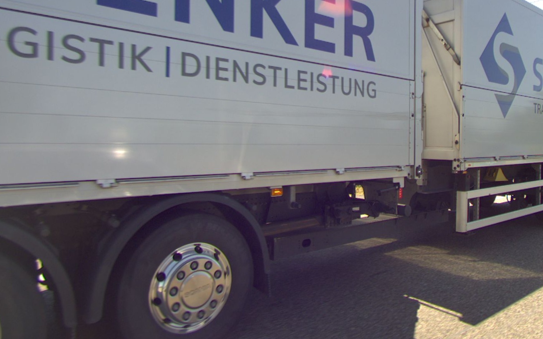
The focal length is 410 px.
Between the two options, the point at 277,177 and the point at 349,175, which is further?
the point at 349,175

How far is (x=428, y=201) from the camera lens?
6656 millimetres

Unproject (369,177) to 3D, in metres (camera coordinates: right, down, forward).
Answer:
(0.93, 0.07, 3.85)

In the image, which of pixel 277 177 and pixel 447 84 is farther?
pixel 447 84

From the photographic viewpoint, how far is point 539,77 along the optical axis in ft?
19.3

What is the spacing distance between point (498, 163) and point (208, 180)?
14.1 ft

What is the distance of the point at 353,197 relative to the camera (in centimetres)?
704

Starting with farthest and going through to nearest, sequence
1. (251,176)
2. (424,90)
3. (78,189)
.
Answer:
(424,90)
(251,176)
(78,189)

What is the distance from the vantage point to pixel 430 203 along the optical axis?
667 cm

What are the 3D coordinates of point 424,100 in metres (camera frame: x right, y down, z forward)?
(2.18, -0.94, 5.61)

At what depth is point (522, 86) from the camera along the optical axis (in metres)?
5.60

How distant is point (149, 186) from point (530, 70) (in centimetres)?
580

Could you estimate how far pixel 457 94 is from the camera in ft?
16.8

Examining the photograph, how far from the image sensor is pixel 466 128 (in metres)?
5.06

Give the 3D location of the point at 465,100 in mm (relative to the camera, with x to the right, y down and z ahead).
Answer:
(2480, -837, 4985)

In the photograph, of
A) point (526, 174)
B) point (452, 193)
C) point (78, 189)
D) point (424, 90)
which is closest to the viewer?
point (78, 189)

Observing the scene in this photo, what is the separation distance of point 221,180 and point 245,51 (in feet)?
3.05

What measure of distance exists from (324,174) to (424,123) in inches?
116

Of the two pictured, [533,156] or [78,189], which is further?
[533,156]

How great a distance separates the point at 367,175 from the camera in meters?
3.68

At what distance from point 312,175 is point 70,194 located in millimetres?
1670

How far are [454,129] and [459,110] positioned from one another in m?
0.25

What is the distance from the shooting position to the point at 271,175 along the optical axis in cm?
308
